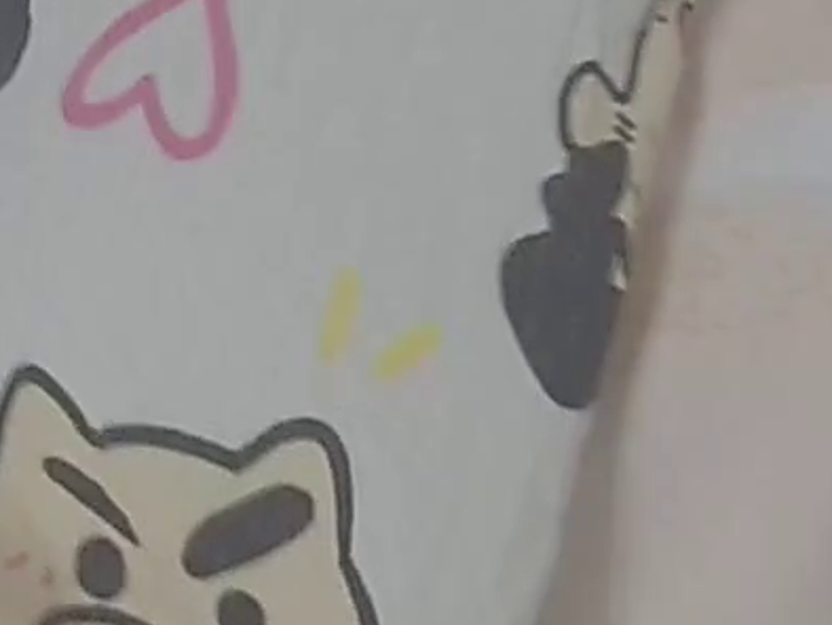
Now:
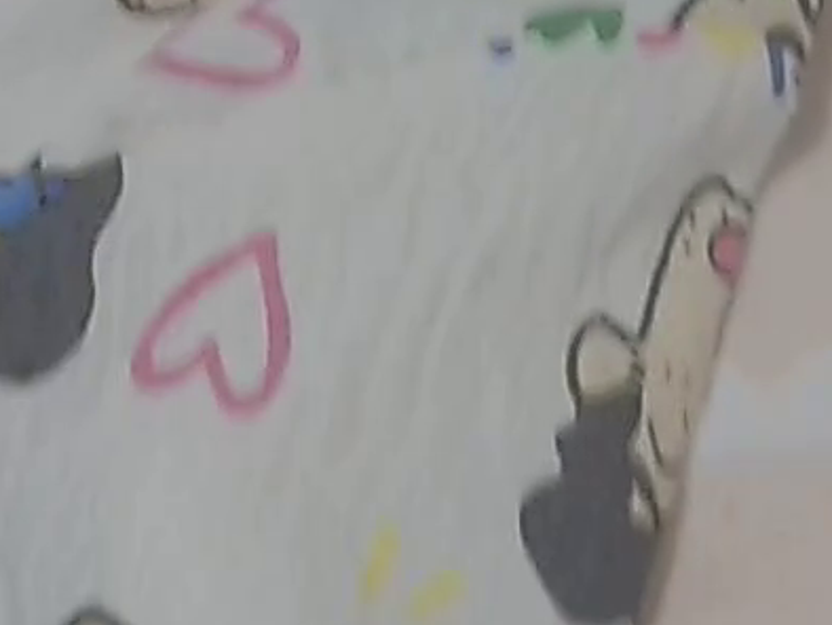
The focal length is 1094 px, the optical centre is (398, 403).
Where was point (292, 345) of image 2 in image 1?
[241, 89]
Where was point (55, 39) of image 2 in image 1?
out of view
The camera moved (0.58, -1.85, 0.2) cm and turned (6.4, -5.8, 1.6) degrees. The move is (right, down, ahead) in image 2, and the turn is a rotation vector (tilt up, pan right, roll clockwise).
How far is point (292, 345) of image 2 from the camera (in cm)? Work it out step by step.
Match in image 1: (241, 89)
Lens distortion: too large to triangulate
Depth ≈ 14.0 cm
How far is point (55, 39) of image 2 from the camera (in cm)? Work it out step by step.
Match in image 1: out of view, so can't triangulate
Depth ≈ 15.8 cm
